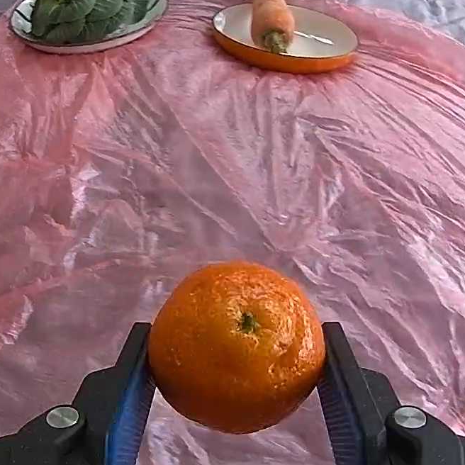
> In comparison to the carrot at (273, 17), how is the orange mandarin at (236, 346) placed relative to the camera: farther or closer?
closer
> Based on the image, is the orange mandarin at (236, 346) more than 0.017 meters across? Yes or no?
Yes.
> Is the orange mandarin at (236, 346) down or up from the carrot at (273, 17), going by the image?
down
